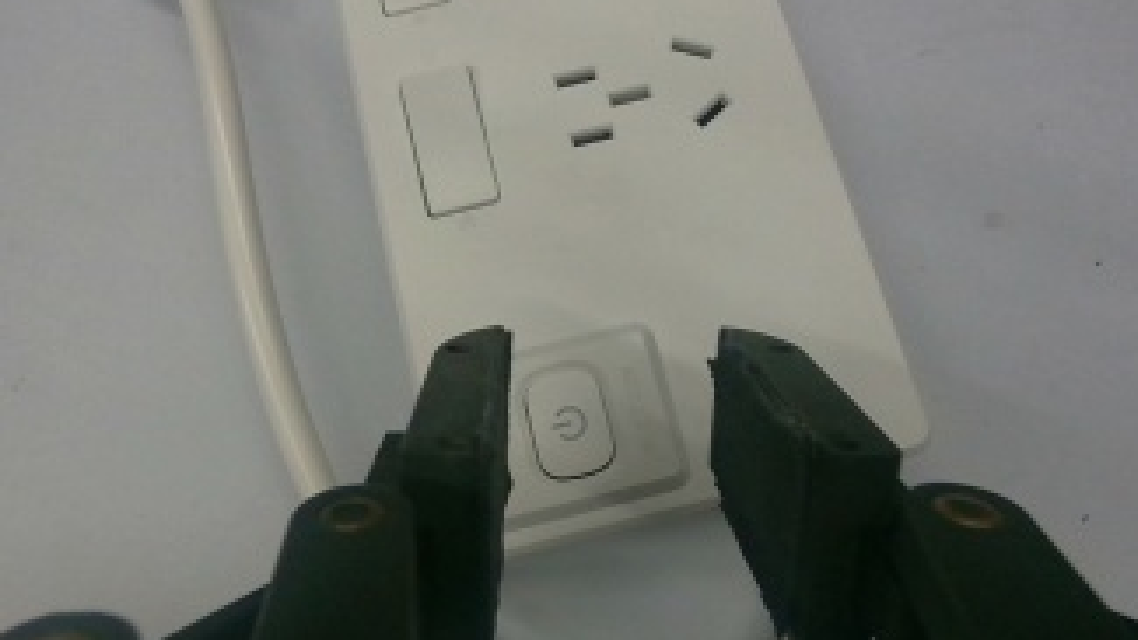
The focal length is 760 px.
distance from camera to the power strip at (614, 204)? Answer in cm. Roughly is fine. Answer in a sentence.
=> The distance between the lens and the power strip at (614, 204) is 14 centimetres.
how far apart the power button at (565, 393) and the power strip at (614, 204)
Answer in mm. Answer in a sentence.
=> Going straight from the power button at (565, 393) to the power strip at (614, 204) covers 36 millimetres.
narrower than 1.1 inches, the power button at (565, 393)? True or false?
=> True
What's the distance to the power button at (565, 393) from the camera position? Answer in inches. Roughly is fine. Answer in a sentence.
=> The camera sees the power button at (565, 393) at a depth of 5 inches.
